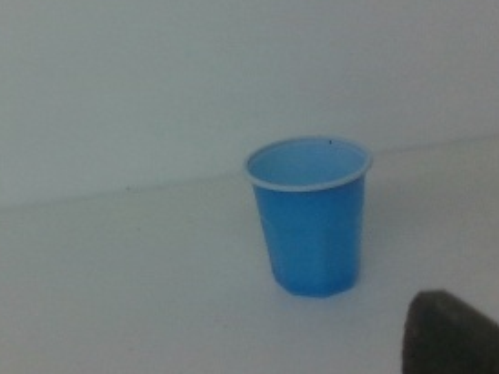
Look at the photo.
<question>the cup at (301, 249), width
In centimeters, please.</question>
<answer>5.5</answer>
<question>Where along the depth axis is the cup at (301, 249), counting from the camera in centimeters?</question>
<answer>46.5</answer>
<question>Measure the cup at (301, 249) for me, longest side. In centimeters, please.</question>
<answer>9.3</answer>
